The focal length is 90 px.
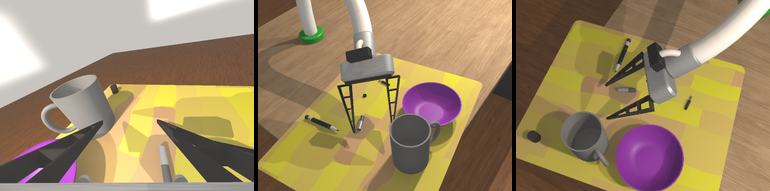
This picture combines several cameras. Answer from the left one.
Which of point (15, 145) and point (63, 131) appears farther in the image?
point (15, 145)

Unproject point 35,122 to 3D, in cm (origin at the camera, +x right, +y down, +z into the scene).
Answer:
(-164.8, 49.2, 169.2)

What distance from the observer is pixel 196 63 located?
2052mm

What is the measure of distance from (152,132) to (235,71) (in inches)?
86.30

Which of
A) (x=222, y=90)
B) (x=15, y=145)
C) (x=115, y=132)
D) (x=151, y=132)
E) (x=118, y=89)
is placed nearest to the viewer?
(x=151, y=132)

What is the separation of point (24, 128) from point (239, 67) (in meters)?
3.801

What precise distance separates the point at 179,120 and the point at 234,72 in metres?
2.083

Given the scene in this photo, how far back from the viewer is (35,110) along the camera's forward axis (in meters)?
2.095

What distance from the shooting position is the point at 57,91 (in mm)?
180

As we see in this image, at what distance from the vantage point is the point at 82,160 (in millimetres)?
168

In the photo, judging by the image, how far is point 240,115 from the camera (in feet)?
0.539

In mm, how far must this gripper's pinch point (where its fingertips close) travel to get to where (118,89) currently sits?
199

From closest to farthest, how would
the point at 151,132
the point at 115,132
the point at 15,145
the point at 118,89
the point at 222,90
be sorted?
1. the point at 151,132
2. the point at 115,132
3. the point at 222,90
4. the point at 118,89
5. the point at 15,145

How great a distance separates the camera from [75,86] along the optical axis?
209mm

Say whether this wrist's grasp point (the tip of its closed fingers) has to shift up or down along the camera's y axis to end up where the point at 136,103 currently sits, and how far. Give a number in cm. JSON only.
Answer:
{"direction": "up", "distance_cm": 2.3}

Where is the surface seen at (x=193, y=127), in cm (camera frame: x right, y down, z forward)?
(11.9, 5.8, 16.7)

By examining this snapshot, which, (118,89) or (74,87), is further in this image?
(118,89)

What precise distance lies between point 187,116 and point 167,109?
0.040 m

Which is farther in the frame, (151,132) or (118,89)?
(118,89)

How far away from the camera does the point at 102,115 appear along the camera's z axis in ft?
0.594

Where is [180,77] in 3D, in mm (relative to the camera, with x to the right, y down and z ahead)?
(1000, -346, 1751)

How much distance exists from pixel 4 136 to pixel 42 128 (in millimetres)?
754

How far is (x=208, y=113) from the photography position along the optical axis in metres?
0.183

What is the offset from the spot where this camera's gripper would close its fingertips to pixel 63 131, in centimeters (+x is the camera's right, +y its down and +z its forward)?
(-13.3, 2.9, 3.0)

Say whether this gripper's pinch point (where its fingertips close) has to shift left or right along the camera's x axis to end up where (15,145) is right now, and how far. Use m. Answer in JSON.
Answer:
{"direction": "left", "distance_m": 1.627}

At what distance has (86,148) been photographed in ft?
0.612

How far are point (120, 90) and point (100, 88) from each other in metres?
0.158
